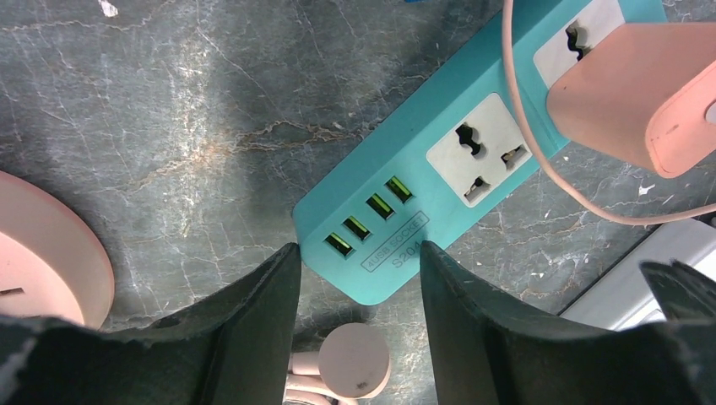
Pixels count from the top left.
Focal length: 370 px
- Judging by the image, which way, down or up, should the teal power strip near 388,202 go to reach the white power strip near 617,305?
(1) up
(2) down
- (2) down
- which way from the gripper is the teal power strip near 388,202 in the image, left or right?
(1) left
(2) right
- (2) right
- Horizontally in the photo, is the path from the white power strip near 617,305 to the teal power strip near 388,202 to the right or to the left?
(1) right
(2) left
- (2) left
